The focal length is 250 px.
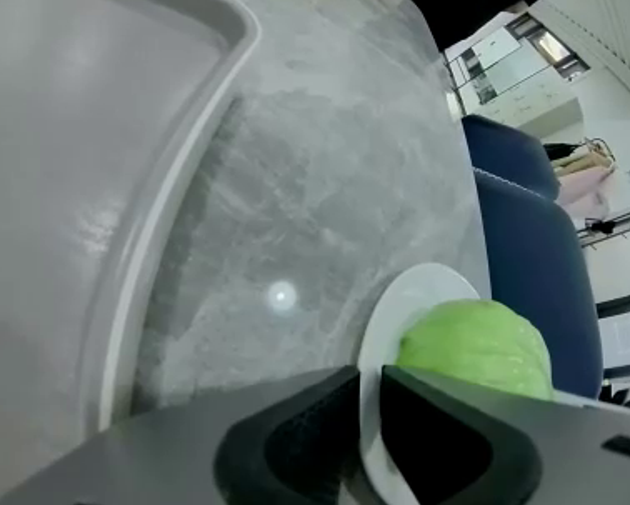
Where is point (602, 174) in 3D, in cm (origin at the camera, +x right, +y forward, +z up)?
(285.8, 146.9, 82.2)

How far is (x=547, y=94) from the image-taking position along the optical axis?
2172mm

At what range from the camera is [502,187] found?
0.949 ft

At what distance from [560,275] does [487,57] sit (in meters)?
6.138

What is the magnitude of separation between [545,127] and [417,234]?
4007 mm

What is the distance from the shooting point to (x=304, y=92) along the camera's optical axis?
145 millimetres

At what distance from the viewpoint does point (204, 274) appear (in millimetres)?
90

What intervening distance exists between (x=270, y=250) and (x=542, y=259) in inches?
12.47

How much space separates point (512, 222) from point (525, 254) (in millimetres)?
50

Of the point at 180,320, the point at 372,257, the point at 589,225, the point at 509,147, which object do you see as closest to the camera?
the point at 180,320

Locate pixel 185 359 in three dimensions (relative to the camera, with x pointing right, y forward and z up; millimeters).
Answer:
(-44, 80, -35)

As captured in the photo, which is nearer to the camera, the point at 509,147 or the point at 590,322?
the point at 590,322

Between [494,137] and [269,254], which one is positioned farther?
[494,137]

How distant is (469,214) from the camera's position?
0.763 ft

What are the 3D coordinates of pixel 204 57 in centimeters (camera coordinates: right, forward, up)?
(-5.2, 9.4, 8.4)

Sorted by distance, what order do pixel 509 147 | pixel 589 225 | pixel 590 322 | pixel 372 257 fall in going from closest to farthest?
pixel 372 257
pixel 590 322
pixel 509 147
pixel 589 225

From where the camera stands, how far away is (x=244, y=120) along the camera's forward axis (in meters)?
0.116

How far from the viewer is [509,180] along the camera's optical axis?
0.461 meters

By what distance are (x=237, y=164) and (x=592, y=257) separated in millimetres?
3554

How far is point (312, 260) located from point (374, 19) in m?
0.364

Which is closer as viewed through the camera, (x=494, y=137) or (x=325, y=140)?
(x=325, y=140)

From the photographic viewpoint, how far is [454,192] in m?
0.225

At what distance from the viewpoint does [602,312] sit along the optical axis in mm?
1584
